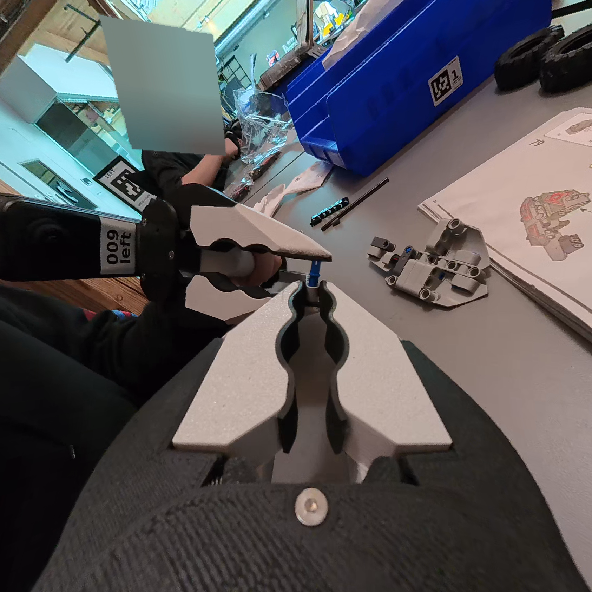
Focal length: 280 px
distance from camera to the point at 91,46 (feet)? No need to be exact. Close to 16 ft.
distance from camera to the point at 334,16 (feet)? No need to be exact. Close to 12 ft.
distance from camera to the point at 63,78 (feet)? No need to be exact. Close to 14 ft.
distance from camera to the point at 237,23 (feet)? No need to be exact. Close to 16 ft.
